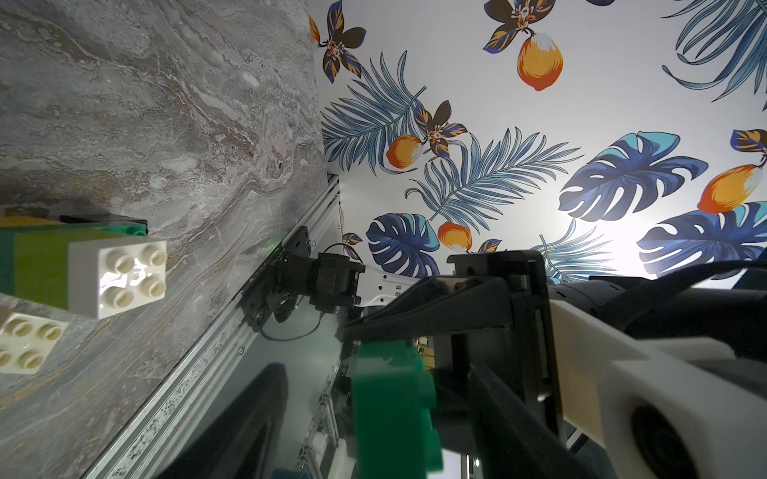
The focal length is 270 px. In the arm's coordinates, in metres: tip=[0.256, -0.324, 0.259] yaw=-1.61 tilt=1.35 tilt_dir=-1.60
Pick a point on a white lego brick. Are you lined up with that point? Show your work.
White lego brick: at (116, 268)
Going straight down, the gripper lands at: (378, 379)
Gap right in the picture: about 0.016 m (measured in the arm's xy plane; from this camera angle, the point appears left of the landing spot)
Gap up in the picture: about 0.015 m
Picture right, in the arm's axes = (cos(yaw), sin(yaw)) = (cos(-1.61), sin(-1.61)) = (-0.039, -0.999)
Picture up, in the arm's axes = (-sin(yaw), cos(yaw)) = (0.999, -0.039)
Move = gap right * picture right + gap up * picture up = 0.016 * (-0.039, -0.999) + 0.015 * (0.999, -0.039) = (0.014, -0.017) m
New position = tip + move = (0.256, -0.324) + (0.014, -0.017) = (0.270, -0.341) m
Distance to move = sqrt(0.014^2 + (-0.017)^2) = 0.022 m
Lined up (within 0.02 m)? 0.022 >= 0.02, so no
